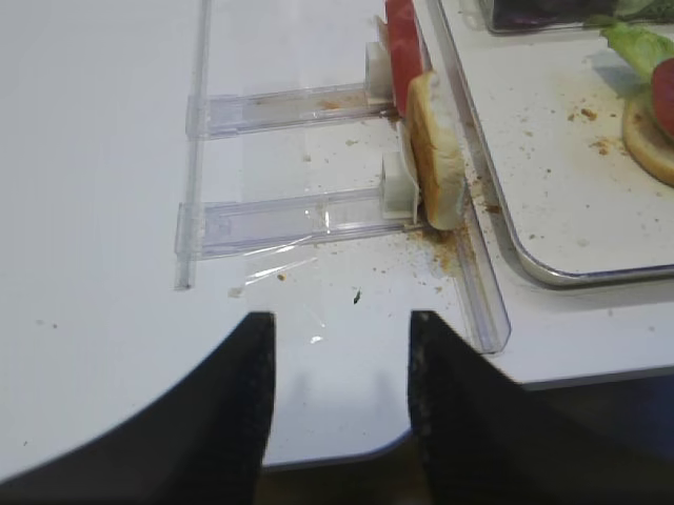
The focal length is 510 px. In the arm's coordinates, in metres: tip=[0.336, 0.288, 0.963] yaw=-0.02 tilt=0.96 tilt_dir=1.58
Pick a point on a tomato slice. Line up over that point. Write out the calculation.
Tomato slice: at (403, 42)
Going straight down, the gripper lands at: (355, 463)
Offset right in the picture ≈ 0.038 m
Offset up in the picture ≈ 0.228 m
Picture right, in the arm's axes = (cos(yaw), sin(yaw)) = (cos(-0.02), sin(-0.02)) = (1.000, -0.020)
Picture up, in the arm's axes = (-sin(yaw), cos(yaw)) = (0.020, 1.000)
Move = offset right * picture right + offset up * picture up = 0.038 * (1.000, -0.020) + 0.228 * (0.020, 1.000) = (0.043, 0.227) m
Goal = tip + move = (0.336, 0.288) + (0.043, 0.227) = (0.379, 0.515) m
Distance to move = sqrt(0.043^2 + 0.227^2) = 0.231 m
Lined up before the move (within 0.02 m)? 0.231 >= 0.02, so no
